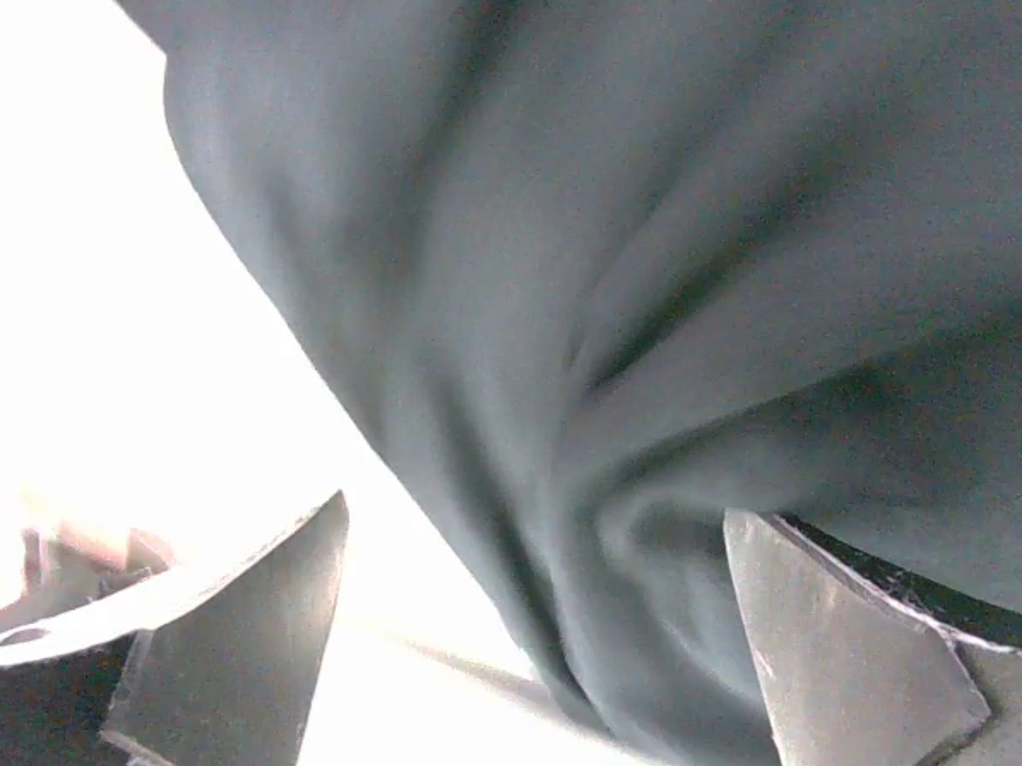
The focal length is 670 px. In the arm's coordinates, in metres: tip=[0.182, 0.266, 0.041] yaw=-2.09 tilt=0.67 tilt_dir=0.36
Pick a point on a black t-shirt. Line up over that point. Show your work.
Black t-shirt: at (634, 269)
Going straight down, the gripper lands at: (572, 472)
Gap right in the image ≈ 0.010 m
Gap up in the image ≈ 0.049 m
Image right, in the arm's axes = (cos(yaw), sin(yaw)) = (cos(-2.09), sin(-2.09)) = (-0.496, -0.868)
Image up, in the arm's axes = (-sin(yaw), cos(yaw)) = (0.868, -0.496)
Move = gap right × image right + gap up × image up = 0.010 × (-0.496, -0.868) + 0.049 × (0.868, -0.496) = (0.038, -0.033) m
Goal = tip + move = (0.182, 0.266) + (0.038, -0.033) = (0.220, 0.233) m
Length of the move = √(0.038² + (-0.033)²) = 0.050 m
Lined up before moving (within 0.02 m)? 0.050 ≥ 0.02, so no
